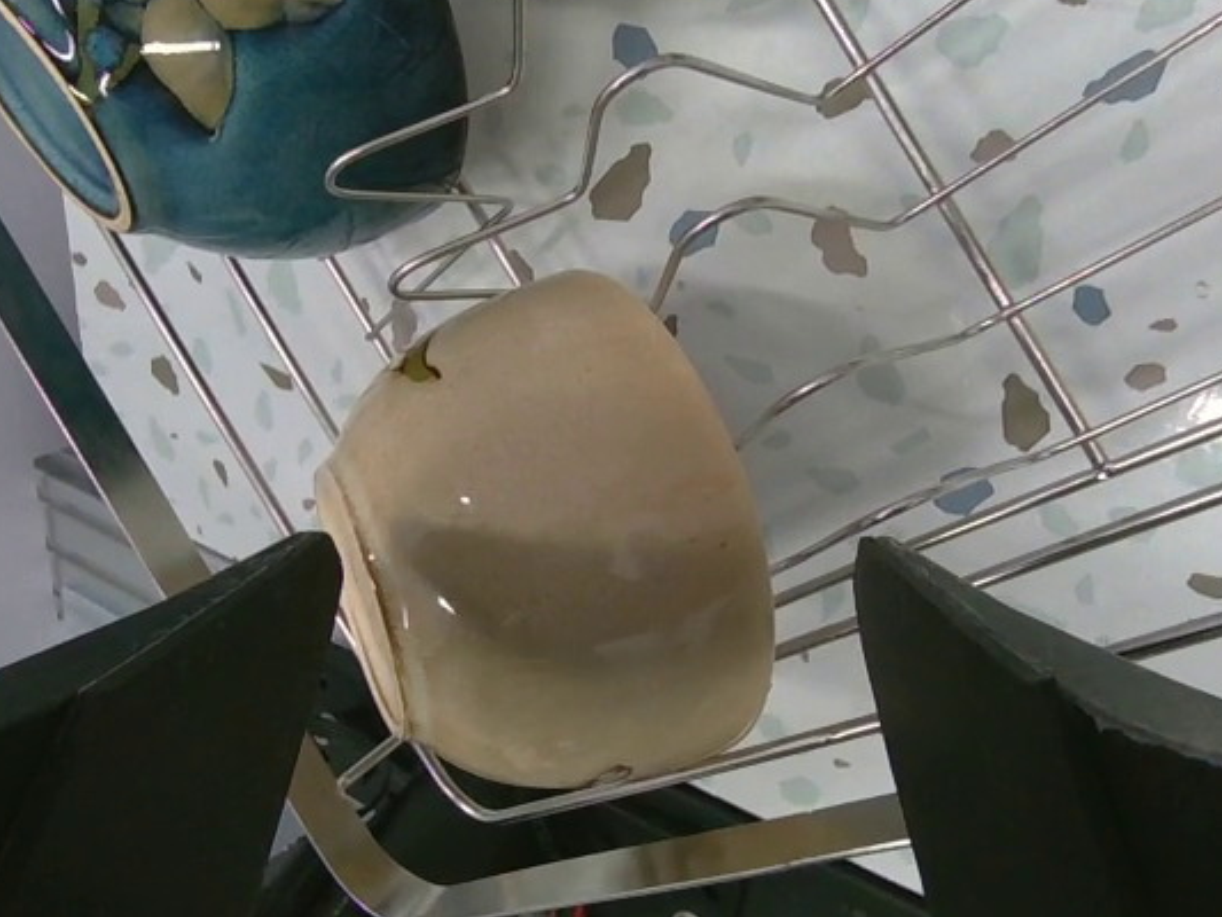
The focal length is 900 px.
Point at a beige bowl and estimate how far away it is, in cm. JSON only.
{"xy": [537, 475], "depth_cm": 15.9}
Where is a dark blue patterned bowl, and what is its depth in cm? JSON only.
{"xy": [216, 63], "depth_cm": 16.8}
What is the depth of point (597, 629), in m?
0.158
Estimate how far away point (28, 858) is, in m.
0.074
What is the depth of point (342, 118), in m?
0.182
